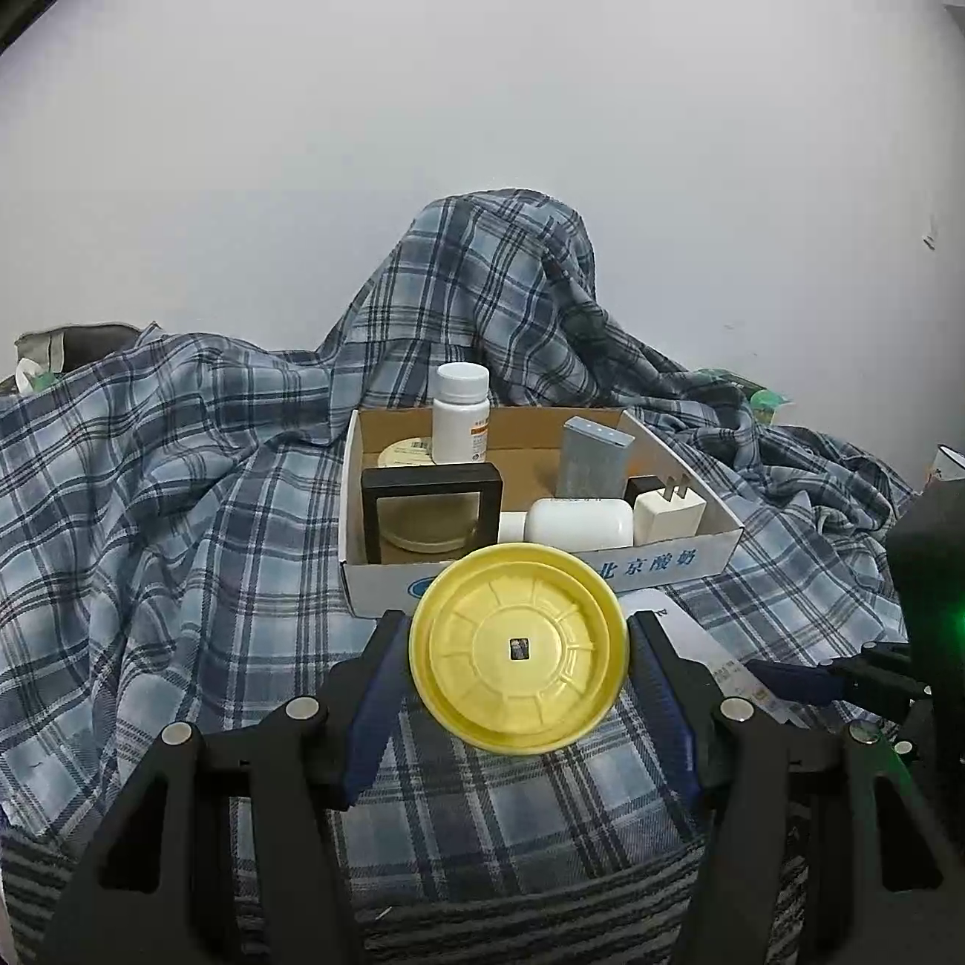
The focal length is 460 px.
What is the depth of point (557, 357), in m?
0.41
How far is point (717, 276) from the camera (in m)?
0.58
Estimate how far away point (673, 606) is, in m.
0.26
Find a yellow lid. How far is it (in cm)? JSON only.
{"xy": [517, 641], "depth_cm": 11.6}
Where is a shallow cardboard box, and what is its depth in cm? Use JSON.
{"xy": [525, 437], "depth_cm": 39.9}
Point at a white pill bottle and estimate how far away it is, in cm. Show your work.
Pixel: (459, 400)
Edge pixels: (432, 412), (489, 413)
Size in pixels = √((489 − 432)² + (413 − 412)²) = 57 px
Physical size ≈ 3.2 cm
Depth = focal length × physical size / size in pixels = 460 × 3.2 / 57 = 25.8 cm
